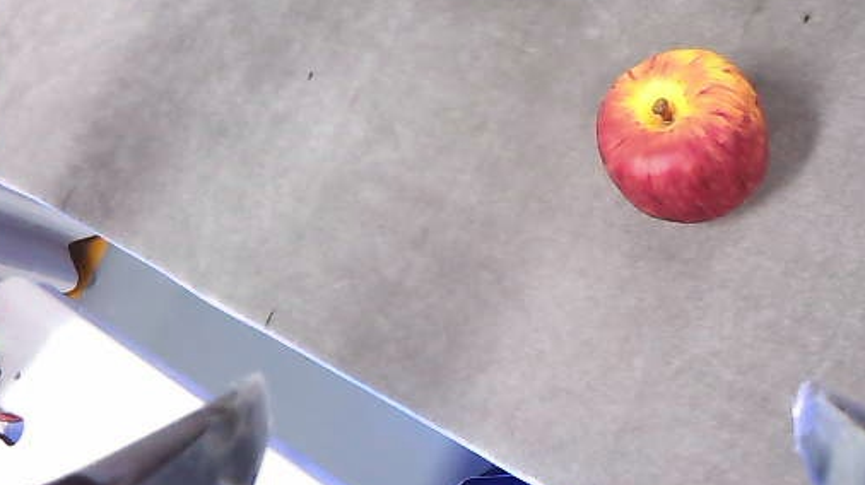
| the apple width | 7 centimetres. |
| the apple depth (from camera) | 31 centimetres. |
